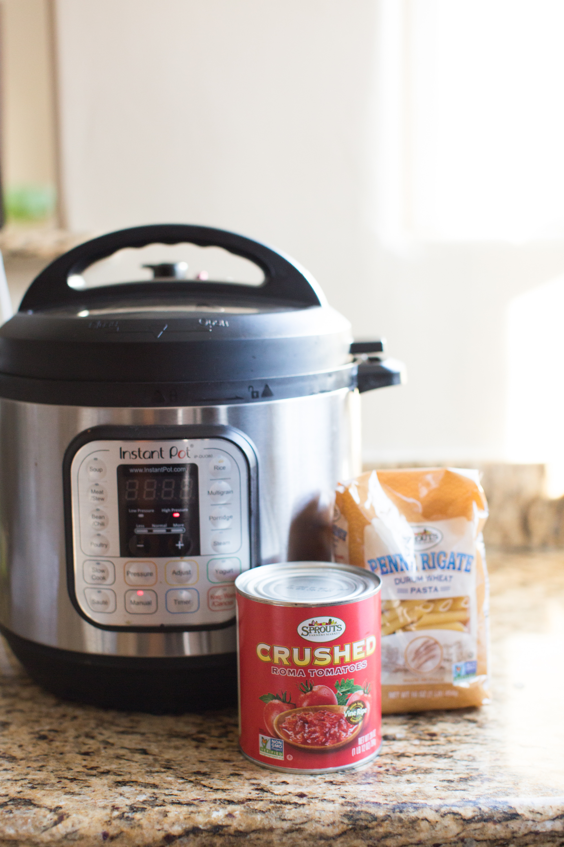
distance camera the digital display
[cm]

The camera is 86.0 cm from the digital display.

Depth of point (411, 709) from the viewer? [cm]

Around 92.1 cm.

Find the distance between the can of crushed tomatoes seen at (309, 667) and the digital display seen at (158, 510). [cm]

approx 15.8 cm

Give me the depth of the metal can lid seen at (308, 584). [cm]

Roughly 86.2 cm from the viewpoint.

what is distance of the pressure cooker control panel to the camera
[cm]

About 86.2 cm from the camera.

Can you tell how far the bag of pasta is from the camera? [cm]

Roughly 90.3 cm from the viewpoint.

